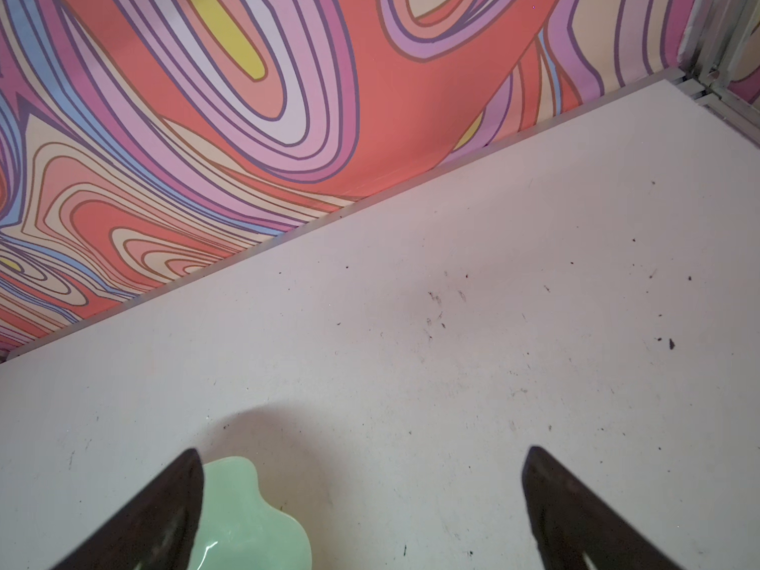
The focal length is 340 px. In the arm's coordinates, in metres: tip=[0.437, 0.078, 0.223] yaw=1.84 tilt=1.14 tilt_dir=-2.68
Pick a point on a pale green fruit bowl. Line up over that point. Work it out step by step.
Pale green fruit bowl: pixel (251, 542)
Where the gripper would land: (466, 509)
Gap right in the image ≈ -0.182 m
Gap up in the image ≈ -0.016 m
Image right, in the arm's axes = (cos(yaw), sin(yaw)) = (cos(1.84), sin(1.84)) = (-0.266, 0.964)
Image up, in the arm's axes = (-sin(yaw), cos(yaw)) = (-0.964, -0.266)
Move = gap right · image right + gap up · image up = -0.182 · (-0.266, 0.964) + (-0.016) · (-0.964, -0.266) = (0.064, -0.171) m
Goal = tip + move = (0.437, 0.078) + (0.064, -0.171) = (0.501, -0.093) m
Distance to move = √(0.064² + (-0.171)²) = 0.183 m
Lined up already (within 0.02 m)? 0.183 ≥ 0.02, so no
